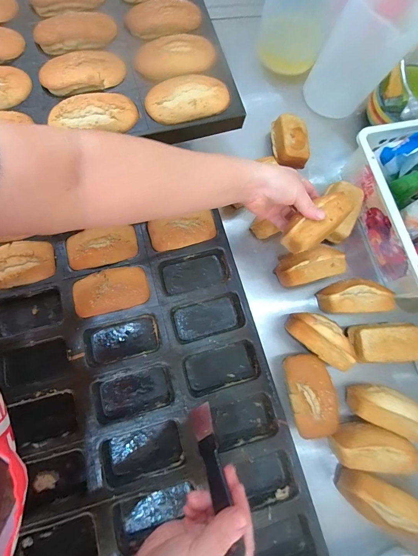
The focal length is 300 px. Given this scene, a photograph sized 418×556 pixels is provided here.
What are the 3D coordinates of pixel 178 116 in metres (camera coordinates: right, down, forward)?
(-0.040, -0.211, 0.367)

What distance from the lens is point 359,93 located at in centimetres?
56.5

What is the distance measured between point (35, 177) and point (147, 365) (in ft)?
1.026

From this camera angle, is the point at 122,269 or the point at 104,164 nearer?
the point at 104,164

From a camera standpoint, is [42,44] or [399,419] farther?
[399,419]

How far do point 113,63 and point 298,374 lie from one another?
0.504 m

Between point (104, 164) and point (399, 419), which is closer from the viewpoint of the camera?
point (104, 164)

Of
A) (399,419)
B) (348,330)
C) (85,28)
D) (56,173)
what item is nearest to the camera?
(56,173)

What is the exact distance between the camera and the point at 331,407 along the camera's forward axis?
45.7 centimetres

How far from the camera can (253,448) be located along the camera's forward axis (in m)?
0.448

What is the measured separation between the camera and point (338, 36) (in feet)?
1.653

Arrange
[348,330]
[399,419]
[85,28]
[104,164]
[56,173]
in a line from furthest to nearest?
[348,330], [399,419], [85,28], [104,164], [56,173]

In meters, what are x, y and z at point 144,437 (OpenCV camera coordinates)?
(-0.095, 0.222, 0.449)

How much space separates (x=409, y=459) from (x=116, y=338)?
43.0cm

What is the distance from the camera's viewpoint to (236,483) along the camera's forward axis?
1.041 ft

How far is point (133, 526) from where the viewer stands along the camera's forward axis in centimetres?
43.2

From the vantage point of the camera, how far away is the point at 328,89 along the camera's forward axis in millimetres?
580

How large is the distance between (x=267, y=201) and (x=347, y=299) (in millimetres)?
206

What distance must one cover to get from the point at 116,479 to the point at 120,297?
0.236 metres

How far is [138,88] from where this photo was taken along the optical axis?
1.239 feet

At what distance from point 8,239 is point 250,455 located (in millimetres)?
475

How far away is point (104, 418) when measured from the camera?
16.94 inches

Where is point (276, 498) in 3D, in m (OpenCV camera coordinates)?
(0.085, 0.290, 0.449)
